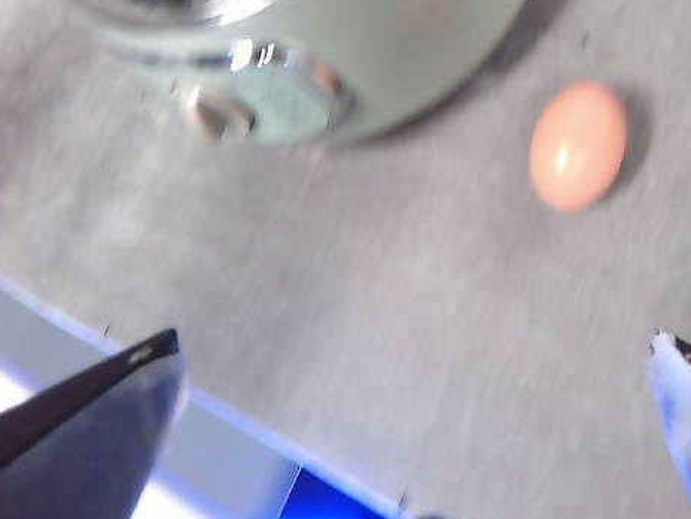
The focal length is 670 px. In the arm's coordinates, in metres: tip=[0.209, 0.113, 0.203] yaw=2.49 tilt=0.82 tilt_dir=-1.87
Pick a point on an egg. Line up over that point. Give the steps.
Egg: pixel (578, 143)
Spot straight below the gripper: (561, 429)
Gap right in the image ≈ 0.022 m
Gap up in the image ≈ 0.121 m
Image right, in the arm's axes = (cos(yaw), sin(yaw)) = (cos(2.49), sin(2.49)) = (-0.795, 0.606)
Image up, in the arm's axes = (-sin(yaw), cos(yaw)) = (-0.606, -0.795)
Move = gap right · image right + gap up · image up = 0.022 · (-0.795, 0.606) + 0.121 · (-0.606, -0.795) = (-0.091, -0.083) m
Goal = tip + move = (0.209, 0.113) + (-0.091, -0.083) = (0.118, 0.030) m
Distance to move = √((-0.091)² + (-0.083)²) = 0.123 m
Lined up before the move (within 0.02 m)? 0.123 ≥ 0.02, so no
